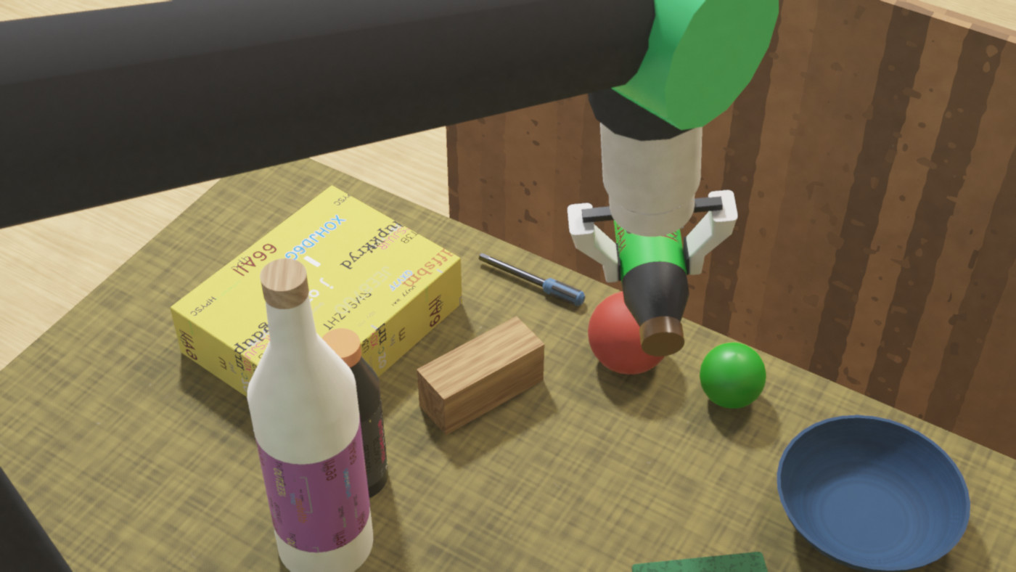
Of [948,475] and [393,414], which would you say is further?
[393,414]

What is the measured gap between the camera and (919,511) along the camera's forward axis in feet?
3.727

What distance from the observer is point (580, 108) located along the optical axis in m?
1.695

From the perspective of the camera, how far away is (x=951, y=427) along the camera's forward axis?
1.694 m

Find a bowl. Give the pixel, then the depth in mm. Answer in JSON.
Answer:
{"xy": [873, 493], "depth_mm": 1152}

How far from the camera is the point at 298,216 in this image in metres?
1.303

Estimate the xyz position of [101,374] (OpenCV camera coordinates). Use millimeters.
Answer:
(-359, 78, 1246)

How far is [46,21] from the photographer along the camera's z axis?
53.1cm

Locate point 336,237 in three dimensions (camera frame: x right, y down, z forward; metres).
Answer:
(-0.156, -0.045, 1.284)

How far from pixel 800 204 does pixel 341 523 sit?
76.4 centimetres

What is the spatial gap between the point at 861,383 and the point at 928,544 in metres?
0.638

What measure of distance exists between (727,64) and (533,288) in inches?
21.55

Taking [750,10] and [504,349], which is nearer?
[750,10]

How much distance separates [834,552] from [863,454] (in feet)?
0.333

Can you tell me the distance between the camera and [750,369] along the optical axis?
118.3cm

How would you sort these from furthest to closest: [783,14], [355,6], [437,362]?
1. [783,14]
2. [437,362]
3. [355,6]

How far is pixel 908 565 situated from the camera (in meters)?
1.060

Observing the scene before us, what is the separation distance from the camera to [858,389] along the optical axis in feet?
5.705

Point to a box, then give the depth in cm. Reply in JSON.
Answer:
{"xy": [346, 286], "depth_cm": 124.0}
